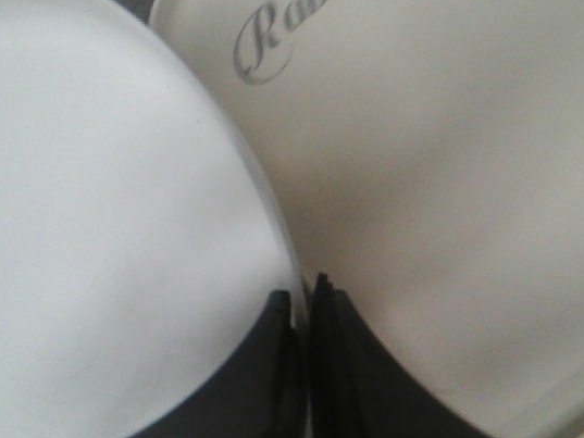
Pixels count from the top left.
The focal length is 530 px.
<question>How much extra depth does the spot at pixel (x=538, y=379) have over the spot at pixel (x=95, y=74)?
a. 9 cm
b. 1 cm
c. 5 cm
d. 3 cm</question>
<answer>c</answer>
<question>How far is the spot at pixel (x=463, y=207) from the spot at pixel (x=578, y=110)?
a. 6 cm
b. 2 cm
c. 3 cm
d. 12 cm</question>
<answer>a</answer>
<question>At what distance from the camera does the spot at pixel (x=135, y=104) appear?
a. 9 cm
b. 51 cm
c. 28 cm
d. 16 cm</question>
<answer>d</answer>
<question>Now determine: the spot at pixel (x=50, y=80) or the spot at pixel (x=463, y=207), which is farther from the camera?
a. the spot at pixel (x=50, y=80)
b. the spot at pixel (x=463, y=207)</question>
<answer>b</answer>
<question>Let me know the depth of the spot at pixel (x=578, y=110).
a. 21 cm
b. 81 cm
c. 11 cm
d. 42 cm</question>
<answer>a</answer>
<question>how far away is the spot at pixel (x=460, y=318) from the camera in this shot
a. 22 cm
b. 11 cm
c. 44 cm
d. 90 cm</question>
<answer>a</answer>
